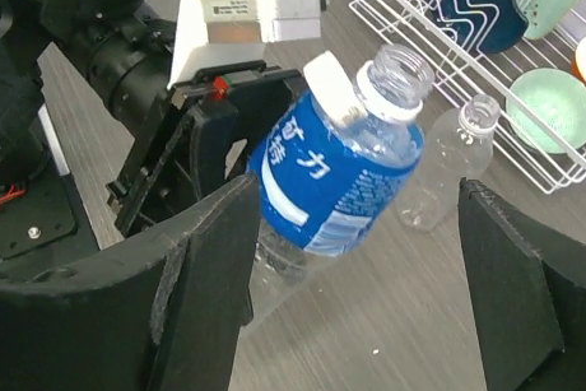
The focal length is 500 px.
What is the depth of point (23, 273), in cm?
46.4
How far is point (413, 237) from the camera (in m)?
0.558
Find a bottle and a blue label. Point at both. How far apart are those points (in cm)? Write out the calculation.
Bottle: pixel (340, 154), depth ≈ 20.4 cm
Blue label: pixel (326, 195), depth ≈ 21.3 cm
Offset in the image plane ≈ 1.9 cm
Depth offset = 21.3 - 20.4 = 0.9 cm
Total distance = √(offset in the image plane² + depth offset²) = √(1.9² + 0.9²) = 2.1 cm
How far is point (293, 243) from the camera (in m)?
0.242
